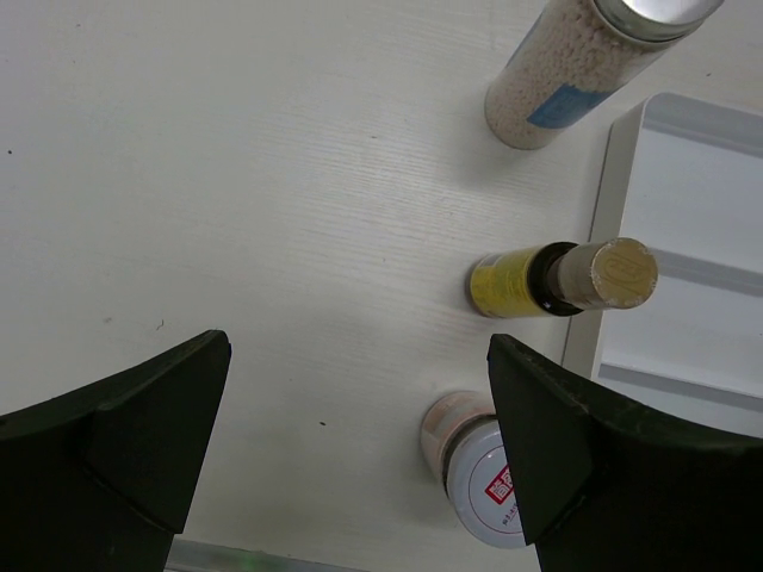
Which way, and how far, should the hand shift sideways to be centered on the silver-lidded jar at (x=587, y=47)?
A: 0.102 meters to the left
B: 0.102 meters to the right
B: 0.102 meters to the right
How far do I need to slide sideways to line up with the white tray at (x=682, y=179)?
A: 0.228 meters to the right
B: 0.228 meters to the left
A: 0.228 meters to the right
